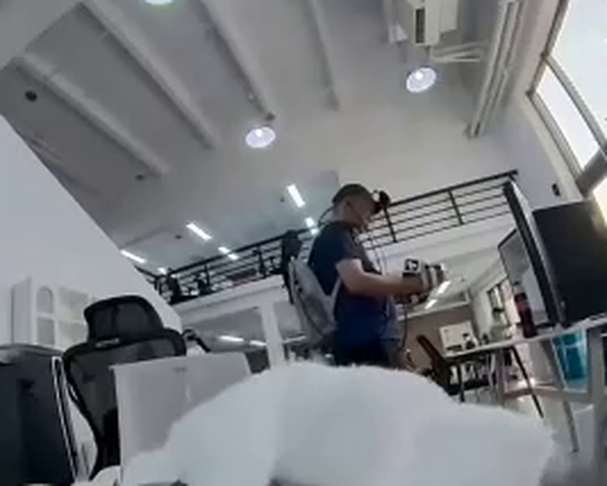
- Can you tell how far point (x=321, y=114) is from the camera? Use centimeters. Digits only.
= 714.8
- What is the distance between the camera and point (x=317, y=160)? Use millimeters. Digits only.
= 7019
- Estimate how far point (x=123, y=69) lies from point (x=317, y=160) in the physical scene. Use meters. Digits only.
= 3.928
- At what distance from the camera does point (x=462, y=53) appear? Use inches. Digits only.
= 211.3
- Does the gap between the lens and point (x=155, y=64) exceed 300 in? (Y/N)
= N.
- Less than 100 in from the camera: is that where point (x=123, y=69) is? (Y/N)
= N.
